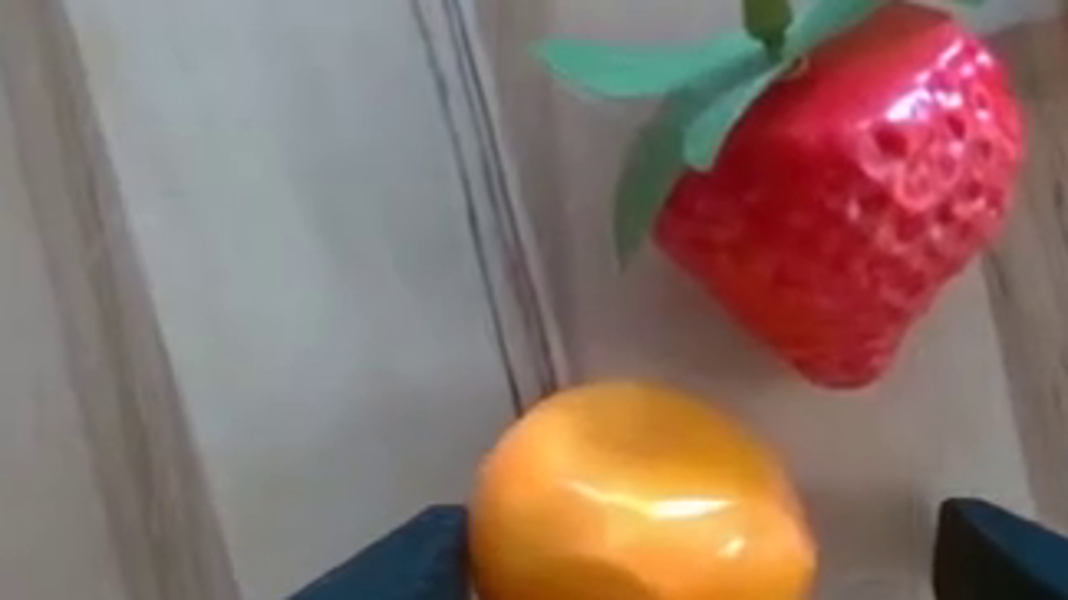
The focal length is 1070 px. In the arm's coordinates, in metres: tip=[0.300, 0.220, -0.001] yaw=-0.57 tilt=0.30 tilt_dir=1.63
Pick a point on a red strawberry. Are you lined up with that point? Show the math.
Red strawberry: pixel (845, 209)
Spot straight below the gripper: (724, 537)
Offset right in the image ≈ 0.010 m
Offset up in the image ≈ 0.033 m
Image right, in the arm's axes = (cos(yaw), sin(yaw)) = (cos(-0.57), sin(-0.57)) = (0.842, -0.540)
Image up, in the arm's axes = (-sin(yaw), cos(yaw)) = (0.540, 0.842)
Move = offset right × image right + offset up × image up = 0.010 × (0.842, -0.540) + 0.033 × (0.540, 0.842) = (0.026, 0.022) m
Target = tip + move = (0.300, 0.220) + (0.026, 0.022) = (0.326, 0.242) m
Distance to move = √(0.026² + 0.022²) = 0.034 m
Lined up (within 0.02 m)? 0.034 ≥ 0.02, so no
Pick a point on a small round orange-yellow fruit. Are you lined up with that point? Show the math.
Small round orange-yellow fruit: pixel (641, 539)
Spot straight below the gripper: (724, 537)
Offset right in the image ≈ -0.004 m
Offset up in the image ≈ 0.007 m
Image right, in the arm's axes = (cos(yaw), sin(yaw)) = (cos(-0.57), sin(-0.57)) = (0.842, -0.540)
Image up, in the arm's axes = (-sin(yaw), cos(yaw)) = (0.540, 0.842)
Move = offset right × image right + offset up × image up = -0.004 × (0.842, -0.540) + 0.007 × (0.540, 0.842) = (0.000, 0.008) m
Target = tip + move = (0.300, 0.220) + (0.000, 0.008) = (0.300, 0.228) m
Distance to move = √(0.000² + 0.008²) = 0.008 m
Lined up (within 0.02 m)? 0.008 < 0.02, so yes
